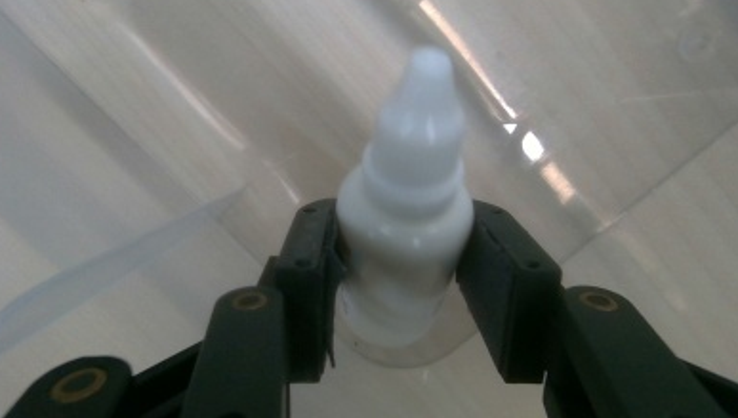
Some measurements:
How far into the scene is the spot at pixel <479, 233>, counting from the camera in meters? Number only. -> 0.091
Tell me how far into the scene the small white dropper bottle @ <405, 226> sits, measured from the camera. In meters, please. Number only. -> 0.086
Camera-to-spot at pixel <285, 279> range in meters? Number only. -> 0.074
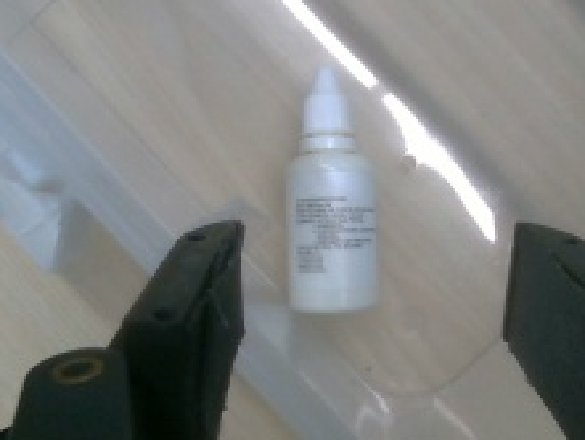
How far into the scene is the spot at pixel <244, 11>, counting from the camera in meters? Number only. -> 0.225
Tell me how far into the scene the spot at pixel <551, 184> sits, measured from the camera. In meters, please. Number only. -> 0.217
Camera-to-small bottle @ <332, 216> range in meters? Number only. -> 0.188
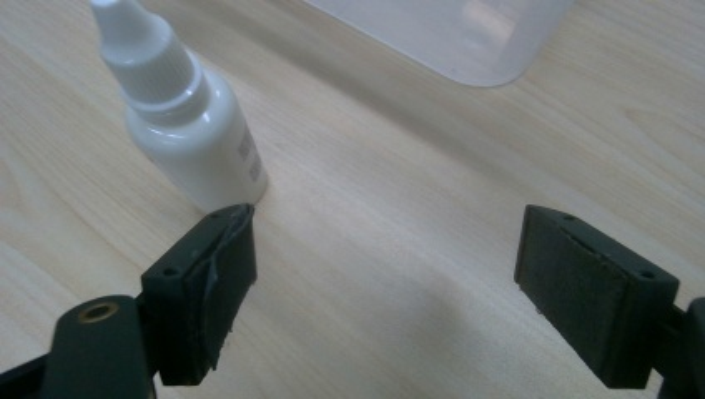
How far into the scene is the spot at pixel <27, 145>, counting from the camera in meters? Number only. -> 0.149
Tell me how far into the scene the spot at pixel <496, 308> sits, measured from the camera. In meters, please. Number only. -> 0.130
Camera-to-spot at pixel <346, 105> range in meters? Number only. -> 0.161
